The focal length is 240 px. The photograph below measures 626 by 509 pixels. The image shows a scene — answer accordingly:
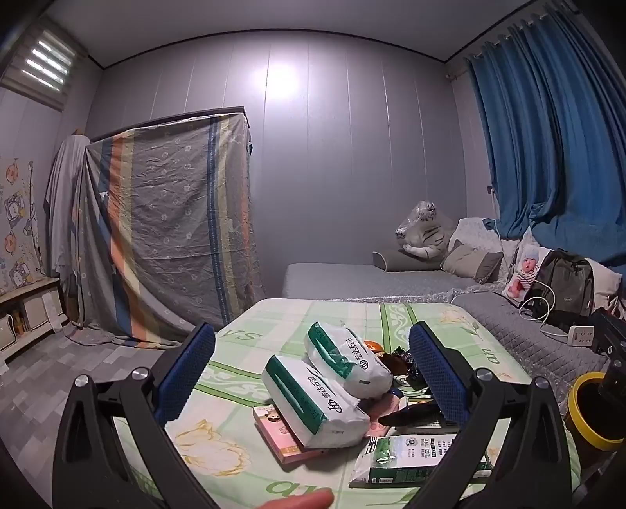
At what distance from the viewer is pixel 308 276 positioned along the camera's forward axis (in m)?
1.684

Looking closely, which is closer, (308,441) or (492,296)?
(308,441)

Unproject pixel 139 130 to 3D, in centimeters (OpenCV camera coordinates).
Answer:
(-130.4, -92.7, 127.6)

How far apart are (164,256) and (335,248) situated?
4.664ft

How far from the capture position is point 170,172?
4.515ft

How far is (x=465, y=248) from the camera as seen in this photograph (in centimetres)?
176.1

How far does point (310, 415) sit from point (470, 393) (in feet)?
0.691

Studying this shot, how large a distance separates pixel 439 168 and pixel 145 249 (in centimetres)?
278.7

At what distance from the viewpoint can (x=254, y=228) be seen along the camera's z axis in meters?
2.044

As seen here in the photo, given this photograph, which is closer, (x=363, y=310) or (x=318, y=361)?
(x=318, y=361)

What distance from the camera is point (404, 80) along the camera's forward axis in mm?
2008

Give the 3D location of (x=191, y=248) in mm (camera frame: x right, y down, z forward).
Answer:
(-809, -43, 1466)

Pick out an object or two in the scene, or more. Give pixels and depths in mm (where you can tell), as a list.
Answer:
- green flowered table [242, 352]: 478 mm
- flat green-and-white package [414, 454]
- sheet-draped wardrobe [164, 243]: 1429 mm
- pink booklet [281, 435]: 230 mm

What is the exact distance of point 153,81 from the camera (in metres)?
1.653

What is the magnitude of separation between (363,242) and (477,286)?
110.3 cm

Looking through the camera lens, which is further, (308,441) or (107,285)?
(107,285)

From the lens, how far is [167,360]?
2.98 inches

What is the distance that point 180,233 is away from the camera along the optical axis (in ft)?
4.728
